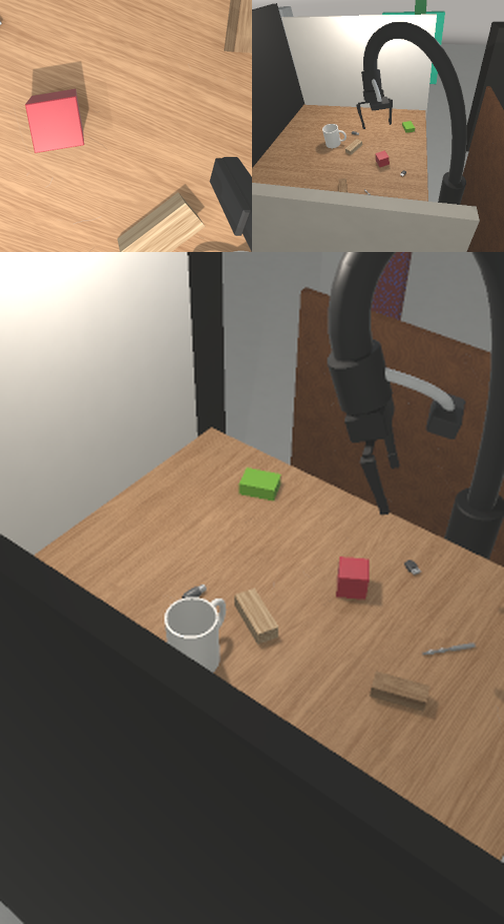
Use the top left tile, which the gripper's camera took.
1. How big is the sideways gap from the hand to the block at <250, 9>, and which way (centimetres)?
Probably 16 centimetres right.
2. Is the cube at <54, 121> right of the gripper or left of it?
That's left.
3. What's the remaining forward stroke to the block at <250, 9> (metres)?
Close to 0.22 metres.
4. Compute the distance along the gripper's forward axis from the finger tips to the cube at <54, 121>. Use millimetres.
About 162 millimetres, forward only.
